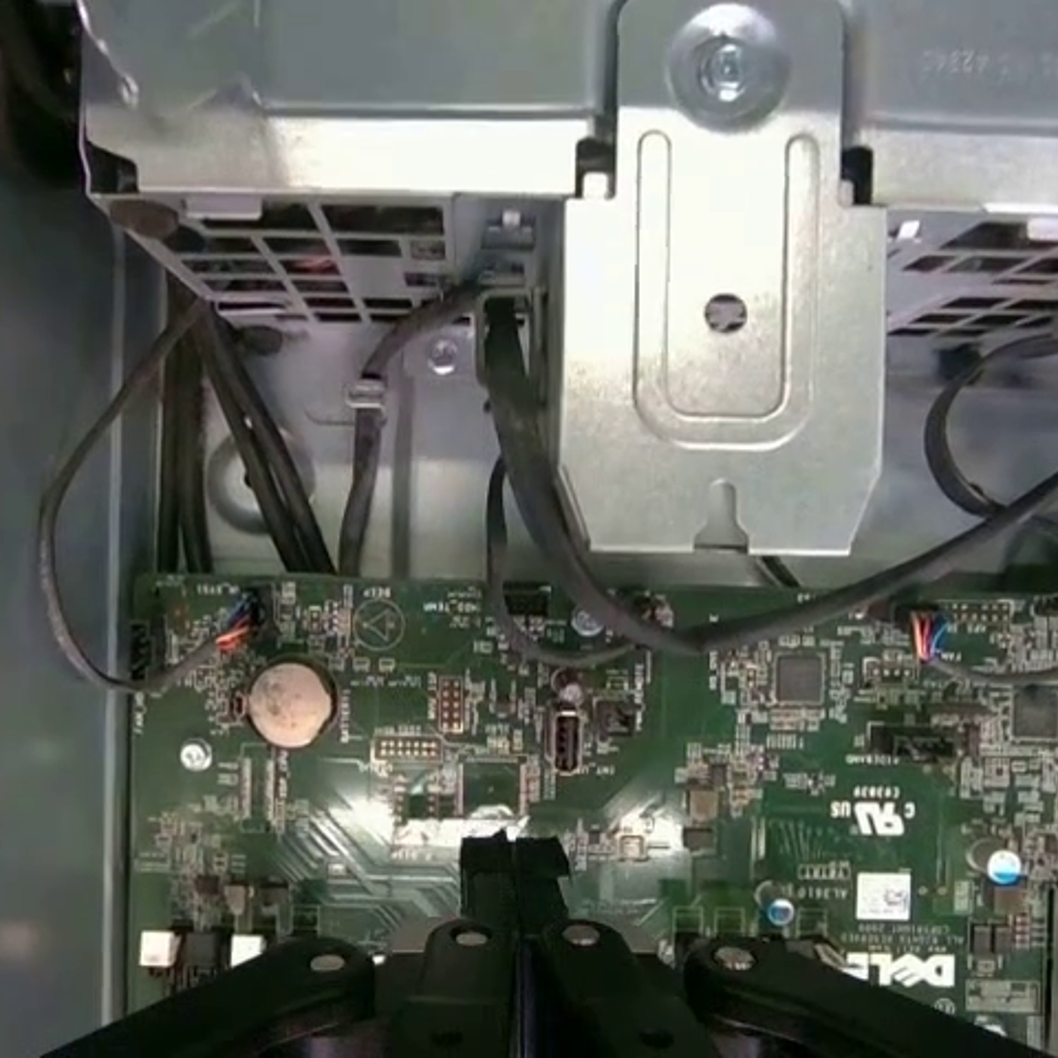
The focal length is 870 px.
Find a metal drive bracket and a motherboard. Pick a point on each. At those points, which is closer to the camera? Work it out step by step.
Metal drive bracket: at (719, 298), depth ≈ 13.0 cm
Motherboard: at (803, 783), depth ≈ 21.4 cm
Compare the depths: 13.0 < 21.4
Closer to the camera: metal drive bracket
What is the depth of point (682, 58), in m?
0.130
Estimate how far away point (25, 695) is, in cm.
17.0
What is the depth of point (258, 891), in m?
0.214
